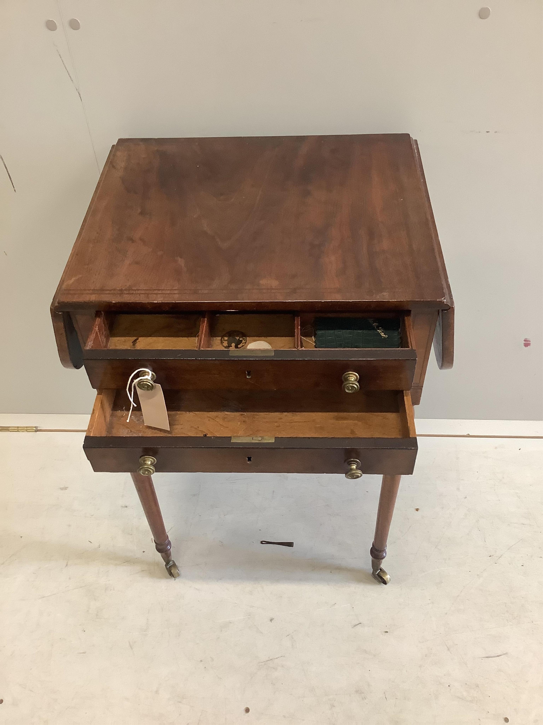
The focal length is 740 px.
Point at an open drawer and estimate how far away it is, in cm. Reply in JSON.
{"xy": [257, 433], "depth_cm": 99.8}
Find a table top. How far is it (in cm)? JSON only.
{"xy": [258, 226], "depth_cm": 101.1}
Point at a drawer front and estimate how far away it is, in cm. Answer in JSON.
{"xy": [255, 375], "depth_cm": 93.0}
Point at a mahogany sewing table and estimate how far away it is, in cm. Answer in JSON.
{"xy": [258, 285], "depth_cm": 93.8}
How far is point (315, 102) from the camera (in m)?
1.136
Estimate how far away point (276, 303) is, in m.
0.923
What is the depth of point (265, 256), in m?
0.973
